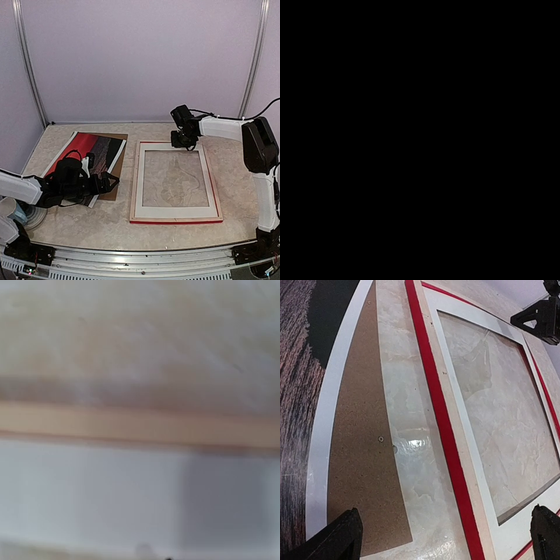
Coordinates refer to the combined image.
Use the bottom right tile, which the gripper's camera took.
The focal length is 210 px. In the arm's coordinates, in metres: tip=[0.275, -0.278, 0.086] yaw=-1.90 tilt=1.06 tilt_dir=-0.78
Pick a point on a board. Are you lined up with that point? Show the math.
Board: at (360, 455)
Where the gripper would land if lowered vertically: (388, 518)
Error right in the image: about -0.027 m
Error up in the image: about 0.048 m
Image right, in the arm's axes = (cos(yaw), sin(yaw)) = (cos(-1.90), sin(-1.90)) = (-0.323, -0.946)
Image up, in the arm's axes = (-sin(yaw), cos(yaw)) = (0.946, -0.323)
Move = error right * image right + error up * image up = -0.027 * (-0.323, -0.946) + 0.048 * (0.946, -0.323) = (0.054, 0.010) m
New position = tip + move = (0.275, -0.278) + (0.054, 0.010) = (0.329, -0.268) m
Distance to move = sqrt(0.054^2 + 0.010^2) = 0.055 m
Lined up (within 0.02 m)? 0.055 >= 0.02, so no
